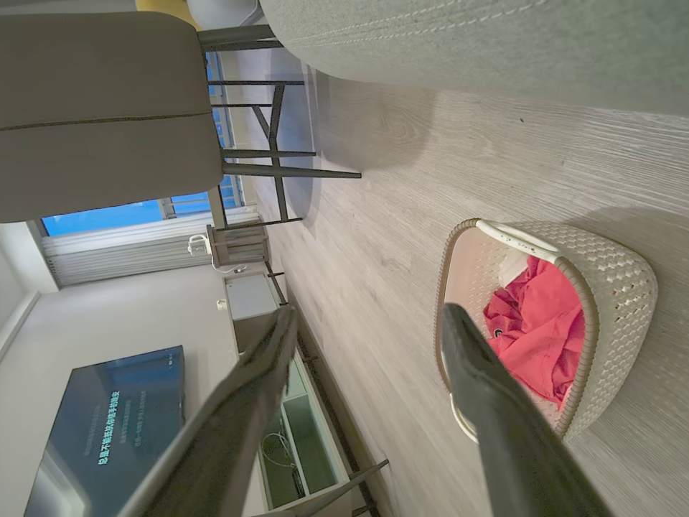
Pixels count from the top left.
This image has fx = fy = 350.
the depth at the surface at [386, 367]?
1.22 m.
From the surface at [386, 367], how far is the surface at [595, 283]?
0.98 m.
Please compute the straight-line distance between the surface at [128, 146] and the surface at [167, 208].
2.77 m.
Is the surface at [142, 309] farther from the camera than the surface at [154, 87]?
Yep.
